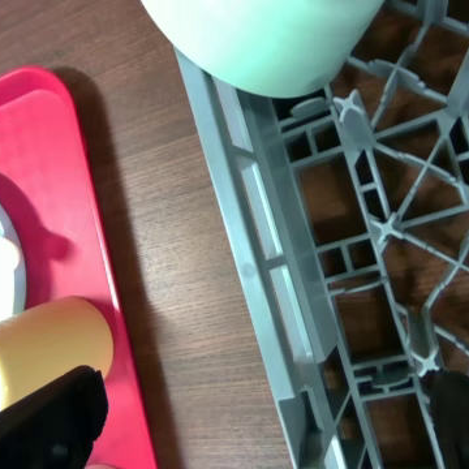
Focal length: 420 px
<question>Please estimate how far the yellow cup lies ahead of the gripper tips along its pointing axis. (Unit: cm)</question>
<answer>Projected onto the approach axis, the distance from the fingertips to the yellow cup comes to 12.1 centimeters.</answer>
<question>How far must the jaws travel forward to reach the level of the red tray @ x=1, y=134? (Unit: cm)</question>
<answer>In the pointing direction, the distance still to close between the jaws and the red tray is 27.1 centimeters.</answer>
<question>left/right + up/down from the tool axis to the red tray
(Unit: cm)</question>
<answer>Depth aside, aligning with the red tray needs a move of 21.9 centimeters to the left and 0.2 centimeters up.</answer>
